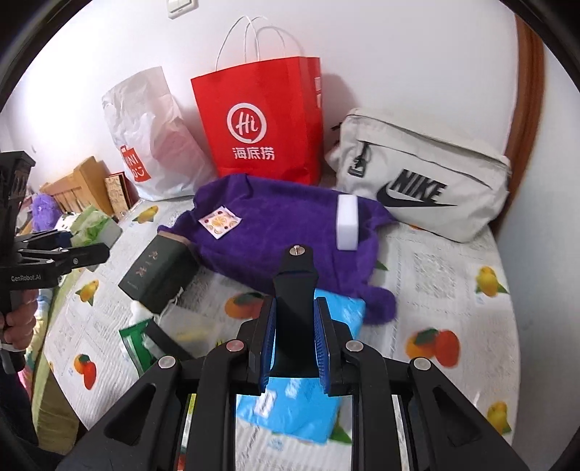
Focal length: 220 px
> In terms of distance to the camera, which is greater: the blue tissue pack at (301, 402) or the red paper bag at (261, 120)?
The red paper bag.
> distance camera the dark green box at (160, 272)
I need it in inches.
About 10.6 in.
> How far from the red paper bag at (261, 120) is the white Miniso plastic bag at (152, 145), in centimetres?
About 23.4 cm.
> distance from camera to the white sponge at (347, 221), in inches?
About 12.1 in.
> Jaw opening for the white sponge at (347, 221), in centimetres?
About 3.2 cm.
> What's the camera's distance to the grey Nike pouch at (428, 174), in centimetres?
About 30.3 cm.
